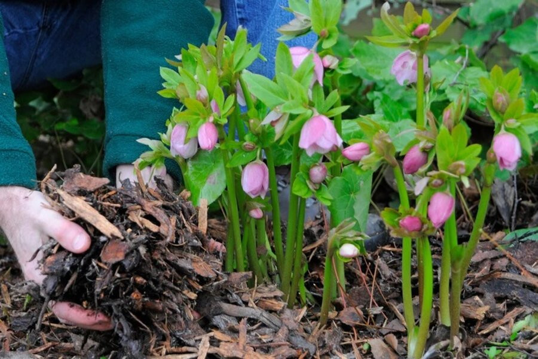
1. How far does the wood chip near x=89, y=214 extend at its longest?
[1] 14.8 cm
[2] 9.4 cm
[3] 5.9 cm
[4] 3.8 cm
[2] 9.4 cm
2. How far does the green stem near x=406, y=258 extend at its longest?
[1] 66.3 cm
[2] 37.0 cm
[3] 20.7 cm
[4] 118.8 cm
[3] 20.7 cm
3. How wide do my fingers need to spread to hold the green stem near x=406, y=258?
1.0 cm
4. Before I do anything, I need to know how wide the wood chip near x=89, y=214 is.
1.7 cm
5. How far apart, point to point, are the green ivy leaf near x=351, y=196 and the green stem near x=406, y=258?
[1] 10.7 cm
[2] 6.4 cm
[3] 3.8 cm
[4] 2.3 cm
[1] 10.7 cm
